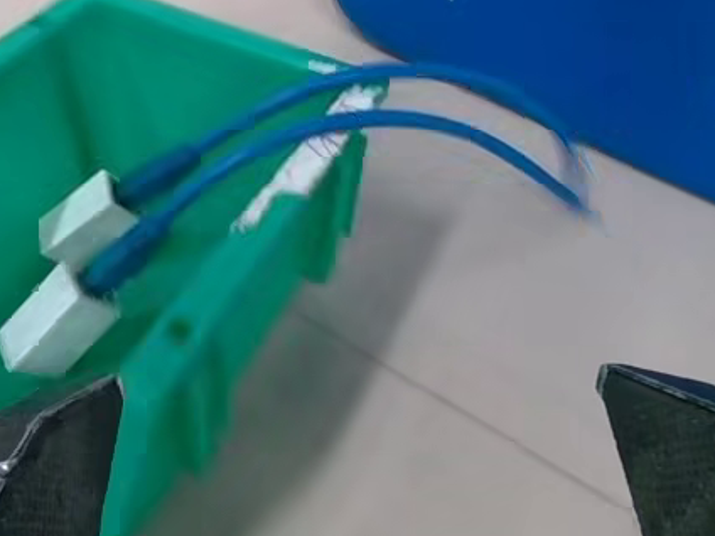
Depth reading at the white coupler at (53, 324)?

It's 0.186 meters away.

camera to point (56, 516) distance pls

Its depth is about 0.070 meters.

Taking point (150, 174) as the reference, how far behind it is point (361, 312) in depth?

Roughly 0.033 meters farther from the camera.

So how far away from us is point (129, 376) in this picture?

Around 0.131 meters.

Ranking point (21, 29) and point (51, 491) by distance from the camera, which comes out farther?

Point (21, 29) is farther.

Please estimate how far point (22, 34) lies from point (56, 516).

roughly 0.178 meters

